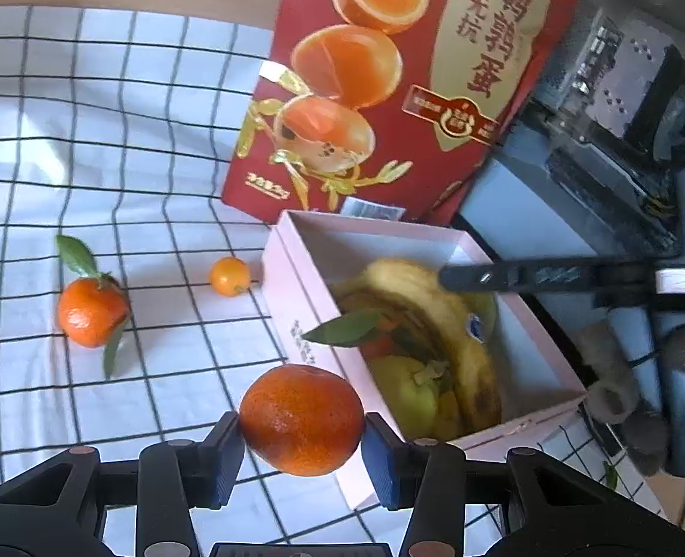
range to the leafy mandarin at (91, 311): 229 mm
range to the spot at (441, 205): 472 mm
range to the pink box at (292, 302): 302 mm
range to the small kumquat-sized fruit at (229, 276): 316 mm
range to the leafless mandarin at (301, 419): 123 mm
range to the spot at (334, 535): 221 mm
